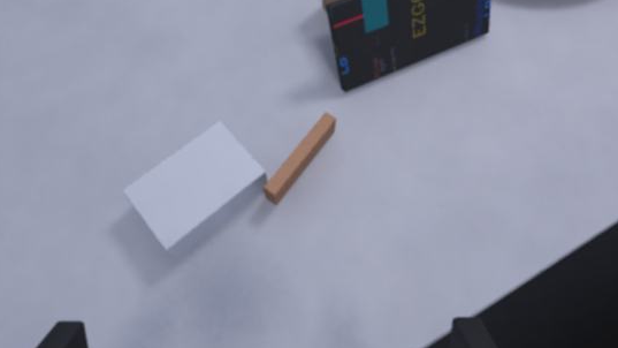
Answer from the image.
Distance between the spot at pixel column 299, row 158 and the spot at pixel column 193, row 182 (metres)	0.085
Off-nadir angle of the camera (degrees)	21
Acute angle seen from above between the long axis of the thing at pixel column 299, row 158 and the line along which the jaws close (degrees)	53
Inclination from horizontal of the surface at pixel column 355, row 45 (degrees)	60
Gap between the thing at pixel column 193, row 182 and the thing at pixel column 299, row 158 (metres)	0.005
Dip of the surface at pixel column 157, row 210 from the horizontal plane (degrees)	0
